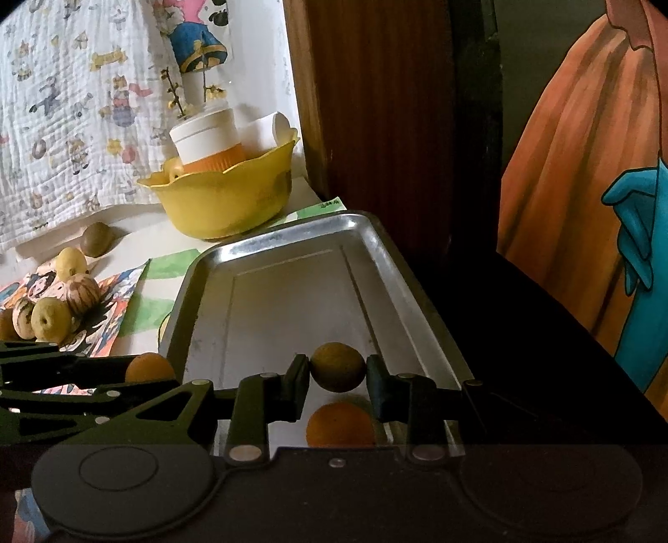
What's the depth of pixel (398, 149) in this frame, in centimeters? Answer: 39.5 cm
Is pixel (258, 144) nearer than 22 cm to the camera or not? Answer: No
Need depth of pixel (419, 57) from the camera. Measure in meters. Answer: 0.325 m
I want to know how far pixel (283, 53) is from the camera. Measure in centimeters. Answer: 38.2 cm
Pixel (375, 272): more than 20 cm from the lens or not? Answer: Yes
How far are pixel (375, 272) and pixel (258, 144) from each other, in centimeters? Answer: 23.5 cm
